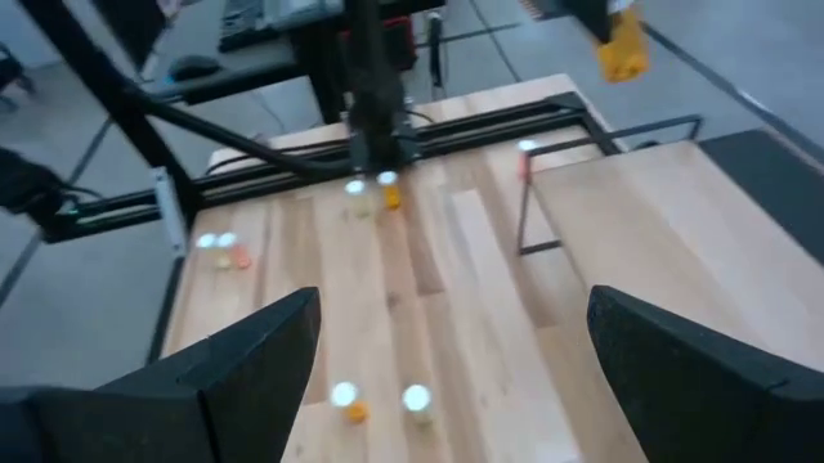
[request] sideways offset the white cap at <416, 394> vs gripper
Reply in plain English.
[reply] The lateral shift required before the jaws line up with the white cap at <416, 394> is 1.2 centimetres left.
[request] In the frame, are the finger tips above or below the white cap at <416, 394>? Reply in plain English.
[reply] The finger tips appear above the white cap at <416, 394> in the frame.
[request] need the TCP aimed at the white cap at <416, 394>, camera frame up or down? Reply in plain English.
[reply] Aiming the end effector at the white cap at <416, 394> requires, in the camera image, a move down.
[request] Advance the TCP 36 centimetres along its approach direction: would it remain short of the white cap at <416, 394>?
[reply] no
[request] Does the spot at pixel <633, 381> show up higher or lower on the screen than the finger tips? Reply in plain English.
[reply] In the 2D image, the spot at pixel <633, 381> appears lower than the finger tips.
